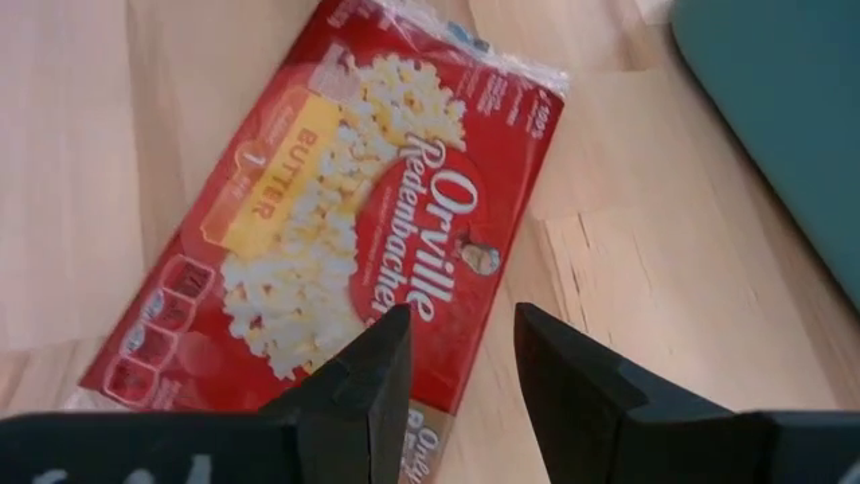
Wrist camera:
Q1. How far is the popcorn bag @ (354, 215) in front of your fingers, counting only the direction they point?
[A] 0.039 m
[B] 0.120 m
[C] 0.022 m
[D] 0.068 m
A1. A

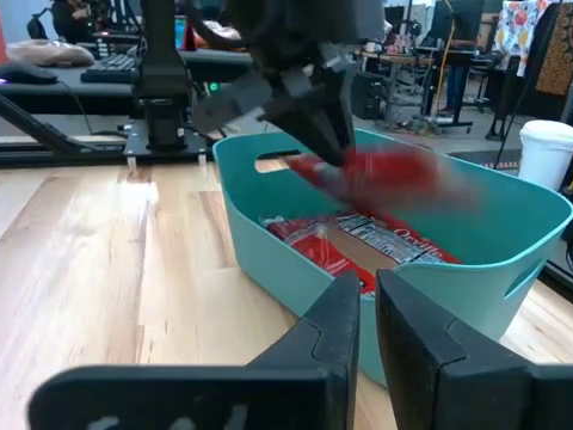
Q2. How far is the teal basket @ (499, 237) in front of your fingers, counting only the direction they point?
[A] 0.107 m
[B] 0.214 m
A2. B

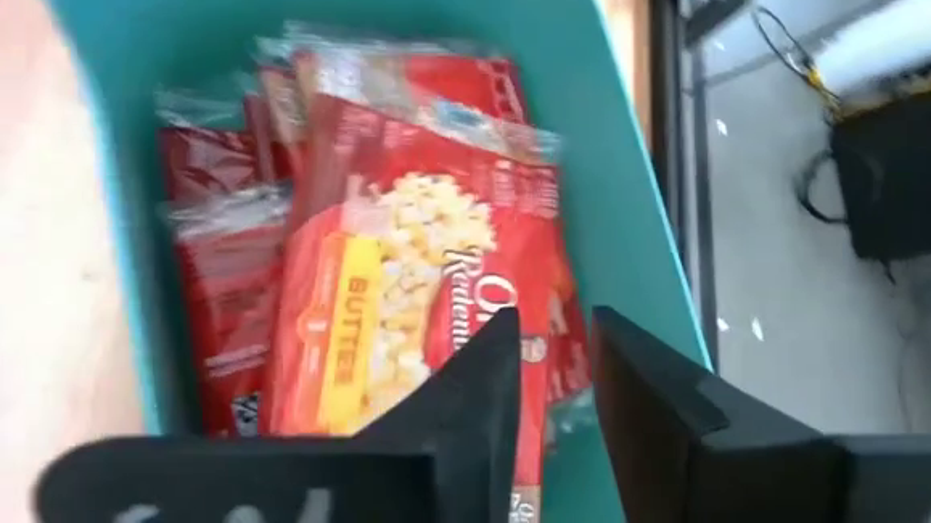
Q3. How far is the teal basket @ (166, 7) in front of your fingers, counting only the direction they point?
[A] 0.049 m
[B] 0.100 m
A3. B

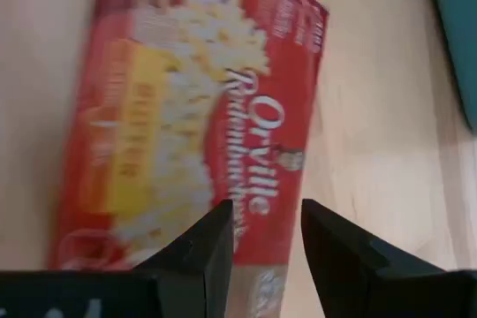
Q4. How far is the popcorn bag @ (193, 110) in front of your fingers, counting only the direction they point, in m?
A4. 0.017 m

